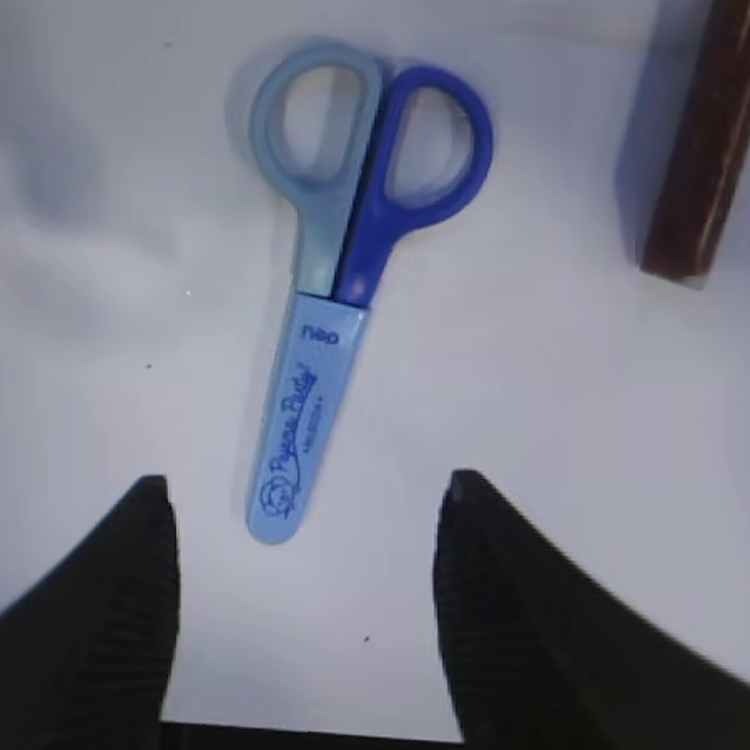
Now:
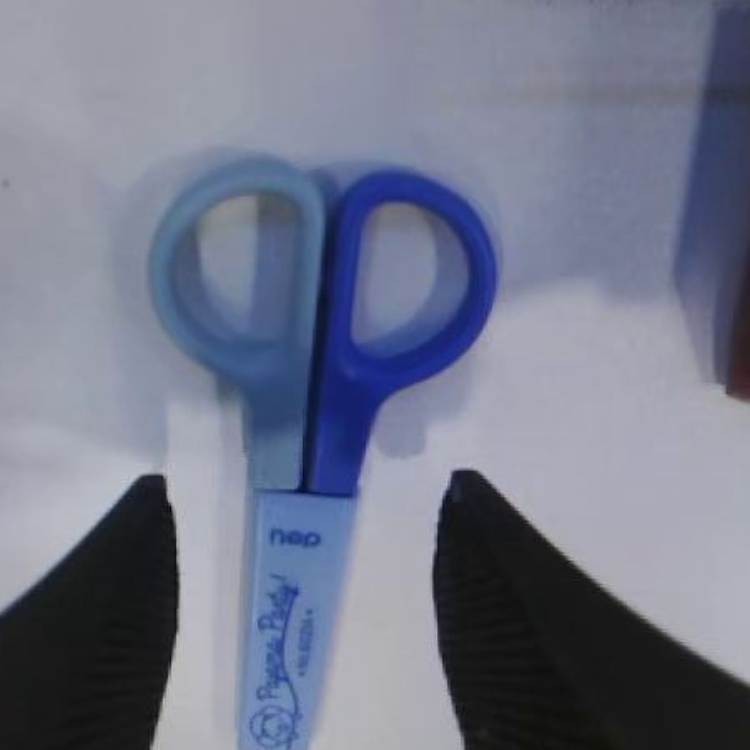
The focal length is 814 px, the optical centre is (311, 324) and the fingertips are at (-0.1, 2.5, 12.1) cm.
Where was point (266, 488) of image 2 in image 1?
[306, 292]
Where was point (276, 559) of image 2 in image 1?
[304, 351]
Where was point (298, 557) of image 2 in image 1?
[320, 352]
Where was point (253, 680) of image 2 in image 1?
[269, 453]
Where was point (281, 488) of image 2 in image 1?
[317, 293]
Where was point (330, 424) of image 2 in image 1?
[358, 250]
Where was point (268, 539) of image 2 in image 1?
[300, 333]
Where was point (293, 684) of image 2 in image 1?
[299, 459]
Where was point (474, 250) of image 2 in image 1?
[479, 132]
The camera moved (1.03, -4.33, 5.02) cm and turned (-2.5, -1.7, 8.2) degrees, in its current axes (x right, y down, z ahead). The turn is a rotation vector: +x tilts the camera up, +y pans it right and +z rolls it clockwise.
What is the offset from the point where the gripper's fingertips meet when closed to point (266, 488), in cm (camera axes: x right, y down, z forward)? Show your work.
In image 1: (306, 292)
Lens distortion: small
With the camera's turn undone = (306, 292) rotated by (2.5, 1.7, -8.2) degrees = (323, 256)
Parallax in y = 256 − 488 = -232 px
Pixels from centre = 256 − 324 = -68 px
Depth = (focal length × move down − pixels from centre × move ahead) ÷ parallax = (814 × (-4.33) − (-68) × 5.02) ÷ (-232) = (-3524.62 − (-341.36)) ÷ (-232) = -3183.26 ÷ (-232) = 13.7 cm
Right of the camera = (x − centre x) × depth ÷ focal length = (266 − 311) × 13.7 ÷ 814 = -0.8 cm
Down from the camera = (y − centre y) × depth ÷ focal length = (488 − 324) × 13.7 ÷ 814 = 2.8 cm
From the fingertips = (right, down, depth) − fingertips = (-0.8, 2.8, 13.7) − (-0.1, 2.5, 12.1) = (-0.7, 0.3, 1.6) cm
Between the fingers? maybe
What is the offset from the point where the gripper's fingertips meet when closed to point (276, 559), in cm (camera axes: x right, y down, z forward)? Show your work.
In image 1: (304, 351)
Lens distortion: small
With the camera's turn undone = (304, 351) rotated by (2.5, 1.7, -8.2) degrees = (329, 315)
Parallax in y = 315 − 559 = -244 px
Pixels from centre = 315 − 324 = -9 px
Depth = (focal length × move down − pixels from centre × move ahead) ÷ parallax = (814 × (-4.33) − (-9) × 5.02) ÷ (-244) = (-3524.62 − (-45.18)) ÷ (-244) = -3479.44 ÷ (-244) = 14.3 cm
Right of the camera = (x − centre x) × depth ÷ focal length = (276 − 311) × 14.3 ÷ 814 = -0.6 cm
Down from the camera = (y − centre y) × depth ÷ focal length = (559 − 324) × 14.3 ÷ 814 = 4.1 cm
From the fingertips = (right, down, depth) − fingertips = (-0.6, 4.1, 14.3) − (-0.1, 2.5, 12.1) = (-0.5, 1.6, 2.2) cm
Between the fingers? no
